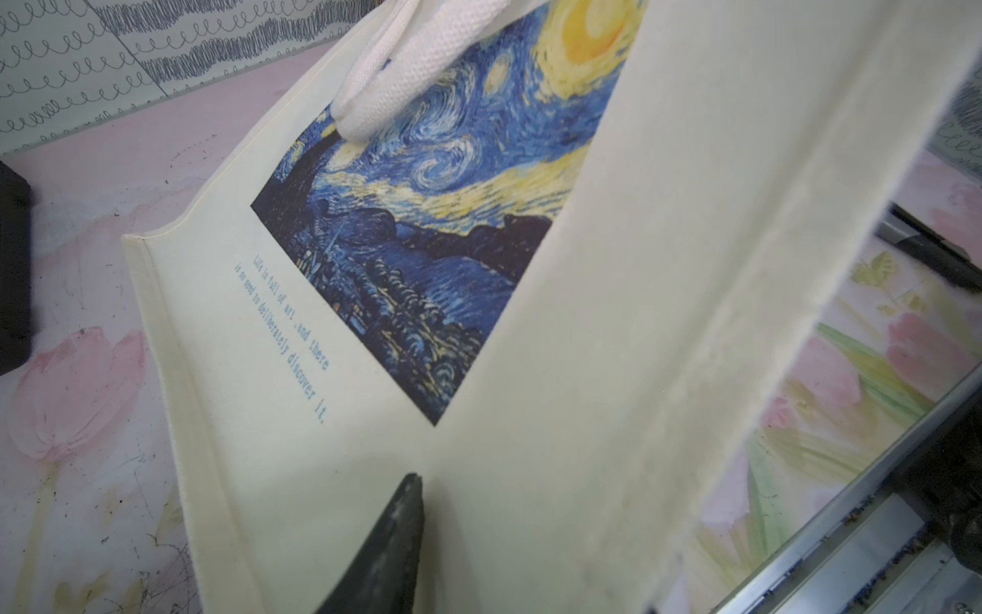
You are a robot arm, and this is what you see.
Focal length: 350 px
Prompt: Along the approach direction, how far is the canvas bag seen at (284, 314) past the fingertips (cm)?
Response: It's 7.3 centimeters.

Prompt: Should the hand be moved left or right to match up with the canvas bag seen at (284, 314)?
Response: Confirmed: left.

